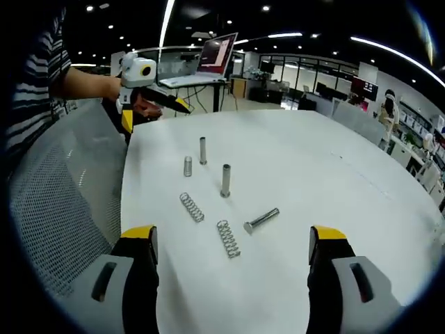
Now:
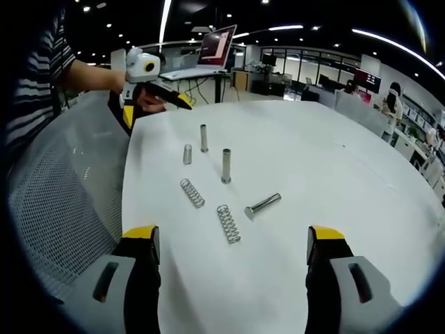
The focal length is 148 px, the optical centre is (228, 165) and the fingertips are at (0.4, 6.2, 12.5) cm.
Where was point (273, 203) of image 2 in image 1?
[272, 217]
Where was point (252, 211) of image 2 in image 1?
[251, 226]
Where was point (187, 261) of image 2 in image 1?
[187, 273]
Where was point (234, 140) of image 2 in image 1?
[233, 152]
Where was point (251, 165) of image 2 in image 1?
[250, 179]
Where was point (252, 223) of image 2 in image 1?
[251, 238]
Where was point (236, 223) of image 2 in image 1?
[236, 238]
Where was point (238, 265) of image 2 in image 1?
[237, 278]
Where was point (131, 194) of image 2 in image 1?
[131, 205]
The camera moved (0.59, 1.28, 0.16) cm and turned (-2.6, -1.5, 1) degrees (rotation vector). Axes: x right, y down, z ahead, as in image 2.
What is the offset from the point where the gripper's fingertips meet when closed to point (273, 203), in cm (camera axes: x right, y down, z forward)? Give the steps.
Same point in image 1: (272, 217)
Lens distortion: small
Without the rotation = (272, 217) rotated by (2.6, 1.5, -1) degrees = (276, 209)
Parallax in y = 209 - 203 = 6 px, too small to triangulate
Depth by eye ≈ 20.9 cm
Right of the camera ≈ 6.8 cm
Down from the camera ≈ 5.6 cm
Offset = (right, down, depth) - fingertips = (6.8, 5.6, 20.9) - (0.4, 6.2, 12.5) = (6.4, -0.6, 8.4) cm
Between the fingers? no
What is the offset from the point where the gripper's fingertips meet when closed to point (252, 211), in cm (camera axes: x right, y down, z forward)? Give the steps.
Same point in image 1: (251, 226)
Lens distortion: small
Without the rotation = (251, 226) rotated by (2.6, 1.5, -1) degrees = (256, 218)
Parallax in y = 218 - 211 = 7 px, too small to triangulate
Depth by eye ≈ 19.3 cm
Right of the camera ≈ 3.3 cm
Down from the camera ≈ 6.3 cm
Offset = (right, down, depth) - fingertips = (3.3, 6.3, 19.3) - (0.4, 6.2, 12.5) = (2.9, 0.1, 6.8) cm
Between the fingers? no
